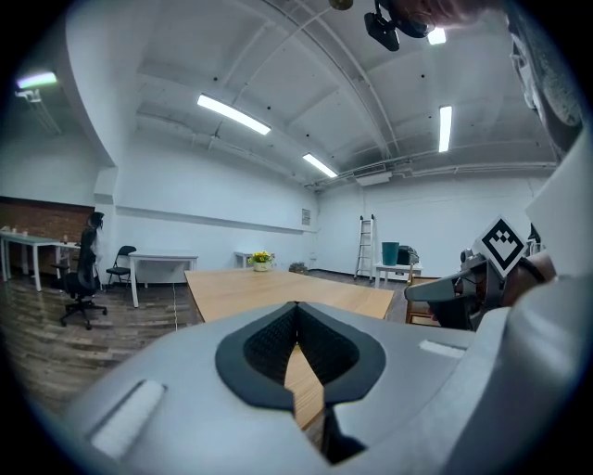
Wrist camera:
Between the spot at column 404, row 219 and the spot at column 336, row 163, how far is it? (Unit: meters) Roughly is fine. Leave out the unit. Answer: 2.5
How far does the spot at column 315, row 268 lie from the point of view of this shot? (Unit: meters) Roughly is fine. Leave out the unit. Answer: 4.9
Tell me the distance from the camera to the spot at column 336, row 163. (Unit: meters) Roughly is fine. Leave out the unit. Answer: 3.8
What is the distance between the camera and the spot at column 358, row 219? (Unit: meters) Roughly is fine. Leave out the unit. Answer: 4.1
